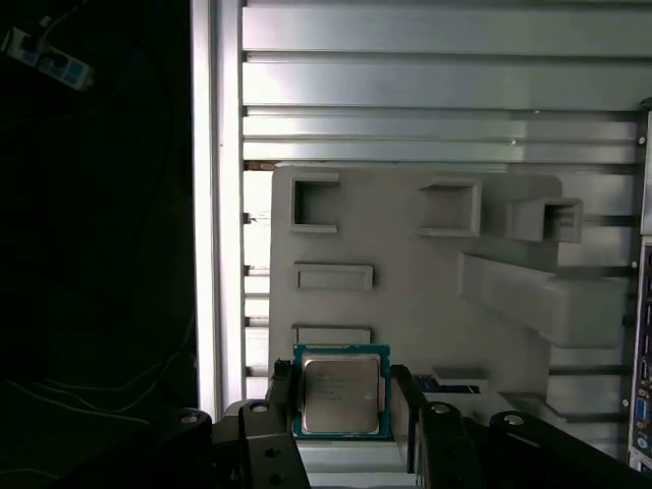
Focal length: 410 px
Is it more than 10 centimetres from the camera to the surface at (471,233)?
[a] Yes
[b] No

[a]

The surface at (429,73) vs the surface at (174,241): is the first one farther from the camera?
[a] No
[b] Yes

[a]

Please compute the straight-line distance between the surface at (471,233) and the surface at (429,73).
[a] 6.8 centimetres
[b] 12.7 centimetres

[b]

Tell me if the surface at (198,169) is beyond 20 centimetres from the camera.
[a] Yes
[b] No

[a]

How much more distant than the surface at (352,409) is the surface at (390,147)?
[a] 14.8 centimetres
[b] 8.2 centimetres
[c] 26.9 centimetres

[a]

What's the distance between the surface at (116,99) and the surface at (352,409)?
[a] 120.9 centimetres
[b] 456.2 centimetres
[c] 886.2 centimetres
[d] 234.9 centimetres

[a]

Distance of the surface at (116,99) from the lens?
[a] 63.0 centimetres
[b] 110.0 centimetres
[c] 191.9 centimetres

[b]

